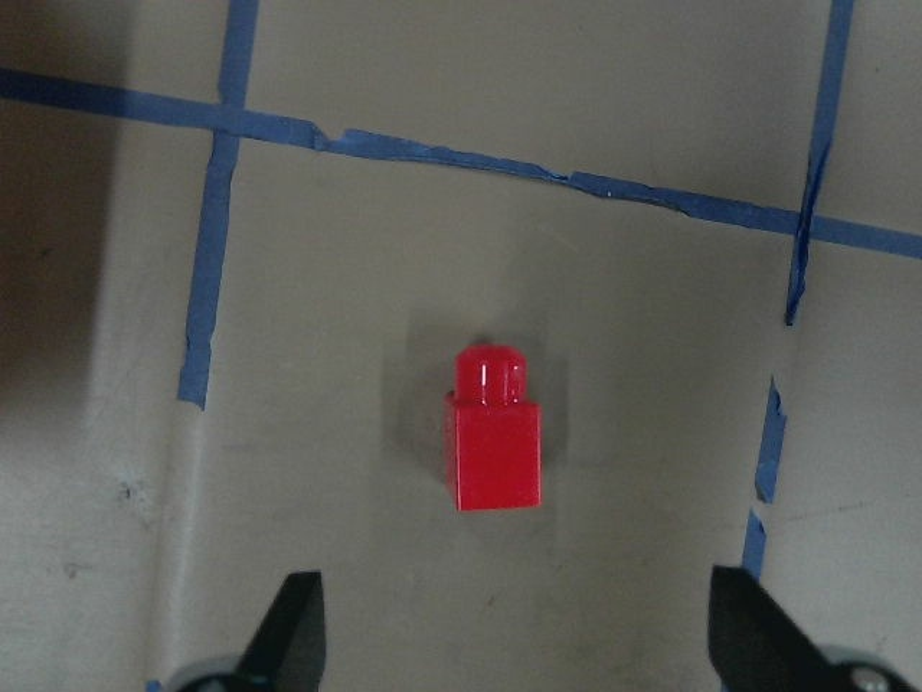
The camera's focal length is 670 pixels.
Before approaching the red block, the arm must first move 2mm left and 24mm up.
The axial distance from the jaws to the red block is 78mm.
